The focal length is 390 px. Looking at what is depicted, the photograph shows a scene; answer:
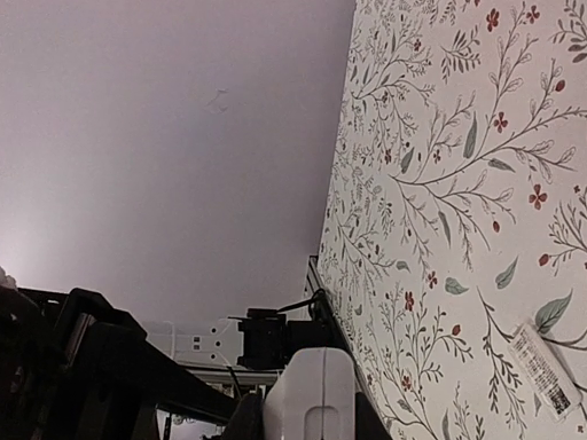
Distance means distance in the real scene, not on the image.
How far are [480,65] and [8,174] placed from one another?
0.80 metres

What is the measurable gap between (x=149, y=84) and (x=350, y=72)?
341 millimetres

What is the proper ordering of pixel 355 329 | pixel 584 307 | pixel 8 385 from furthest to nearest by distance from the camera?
1. pixel 355 329
2. pixel 584 307
3. pixel 8 385

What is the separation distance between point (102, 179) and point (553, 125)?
0.69m

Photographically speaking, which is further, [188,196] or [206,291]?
[206,291]

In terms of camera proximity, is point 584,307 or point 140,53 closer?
point 584,307

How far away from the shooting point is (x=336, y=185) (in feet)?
2.05

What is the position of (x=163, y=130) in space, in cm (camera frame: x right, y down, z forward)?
(-22.9, -15.7, 65.1)

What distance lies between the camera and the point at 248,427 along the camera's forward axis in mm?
76

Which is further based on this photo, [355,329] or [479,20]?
[355,329]

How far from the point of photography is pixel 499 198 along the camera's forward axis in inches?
9.01

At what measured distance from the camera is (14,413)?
7.2 cm

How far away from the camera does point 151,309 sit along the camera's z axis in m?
0.77

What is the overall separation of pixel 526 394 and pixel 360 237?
0.32 metres

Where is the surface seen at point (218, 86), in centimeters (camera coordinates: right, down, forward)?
(-13.0, -22.8, 63.7)

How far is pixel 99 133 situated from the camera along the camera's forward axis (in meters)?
0.64

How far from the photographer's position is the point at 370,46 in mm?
491

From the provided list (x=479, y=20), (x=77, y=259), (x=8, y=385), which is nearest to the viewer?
(x=8, y=385)

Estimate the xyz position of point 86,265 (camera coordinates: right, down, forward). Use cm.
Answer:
(-41.9, 9.4, 71.5)

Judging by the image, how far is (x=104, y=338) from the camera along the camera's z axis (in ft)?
0.43

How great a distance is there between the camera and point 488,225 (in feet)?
0.78

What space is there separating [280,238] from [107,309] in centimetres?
59.7

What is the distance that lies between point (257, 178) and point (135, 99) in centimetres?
26.2
